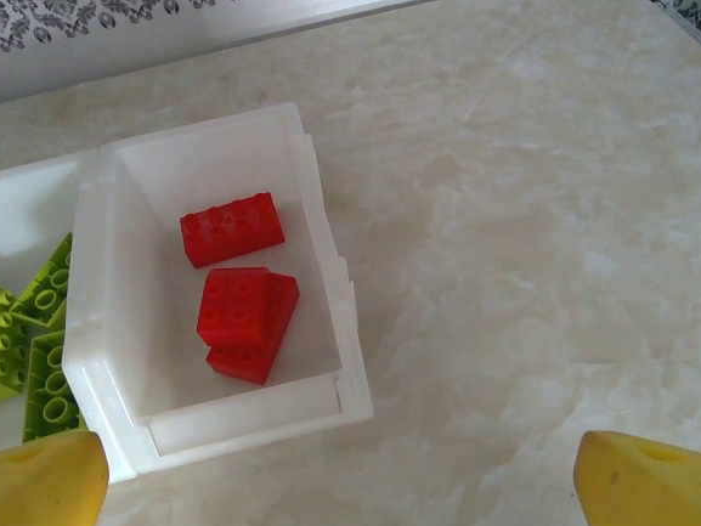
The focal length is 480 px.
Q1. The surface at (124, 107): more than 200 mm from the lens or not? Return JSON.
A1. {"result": true}

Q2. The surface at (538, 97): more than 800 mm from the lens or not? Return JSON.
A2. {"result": false}

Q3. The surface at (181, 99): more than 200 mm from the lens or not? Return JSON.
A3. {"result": true}

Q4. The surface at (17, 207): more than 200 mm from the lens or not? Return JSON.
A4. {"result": true}

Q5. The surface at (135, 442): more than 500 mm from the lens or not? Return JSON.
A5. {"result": false}

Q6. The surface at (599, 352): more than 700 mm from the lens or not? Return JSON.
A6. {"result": false}

